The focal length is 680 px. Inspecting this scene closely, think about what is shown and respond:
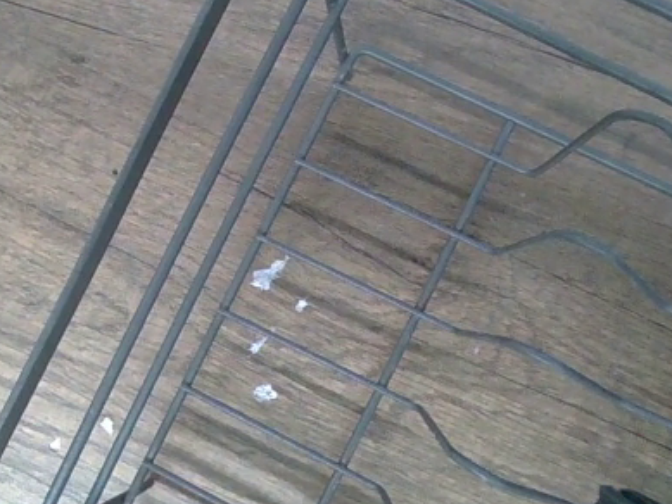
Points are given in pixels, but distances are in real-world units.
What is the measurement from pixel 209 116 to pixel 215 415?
0.381 feet

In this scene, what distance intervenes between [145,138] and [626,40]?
0.198 meters

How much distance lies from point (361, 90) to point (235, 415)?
0.430 ft

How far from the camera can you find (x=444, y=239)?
26.0 cm

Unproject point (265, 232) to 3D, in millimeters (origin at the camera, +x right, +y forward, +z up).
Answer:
(-26, 239, 7)

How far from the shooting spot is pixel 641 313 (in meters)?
0.257

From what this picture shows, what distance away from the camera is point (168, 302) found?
25.7 cm

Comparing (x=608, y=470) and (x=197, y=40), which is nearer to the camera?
(x=197, y=40)

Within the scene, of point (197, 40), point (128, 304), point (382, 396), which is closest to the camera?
point (197, 40)

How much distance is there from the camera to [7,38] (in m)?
0.265

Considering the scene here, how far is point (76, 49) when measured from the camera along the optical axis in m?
0.265

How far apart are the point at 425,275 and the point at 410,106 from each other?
65 mm

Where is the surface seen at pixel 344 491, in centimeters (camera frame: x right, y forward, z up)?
(0.3, 25.2, -9.0)

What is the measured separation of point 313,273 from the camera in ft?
0.846

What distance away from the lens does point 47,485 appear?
25.1cm

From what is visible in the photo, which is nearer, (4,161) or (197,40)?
(197,40)

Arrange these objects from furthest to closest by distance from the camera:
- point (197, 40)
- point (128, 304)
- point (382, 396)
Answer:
point (128, 304)
point (382, 396)
point (197, 40)

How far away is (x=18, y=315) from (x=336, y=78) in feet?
0.504

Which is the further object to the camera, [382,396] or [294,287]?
[294,287]

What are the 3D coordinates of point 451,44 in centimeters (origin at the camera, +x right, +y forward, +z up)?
(4.3, 26.5, 7.9)

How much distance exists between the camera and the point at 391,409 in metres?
0.254

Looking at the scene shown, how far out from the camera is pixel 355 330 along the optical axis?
25.6cm

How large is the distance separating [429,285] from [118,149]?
13.1 cm
